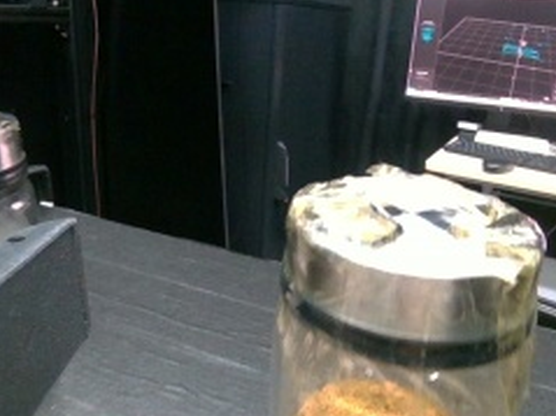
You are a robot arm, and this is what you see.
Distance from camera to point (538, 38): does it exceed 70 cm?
yes
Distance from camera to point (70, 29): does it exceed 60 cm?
yes
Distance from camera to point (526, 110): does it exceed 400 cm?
no
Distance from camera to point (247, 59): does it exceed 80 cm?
yes
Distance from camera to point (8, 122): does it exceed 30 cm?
no
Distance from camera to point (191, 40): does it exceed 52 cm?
yes
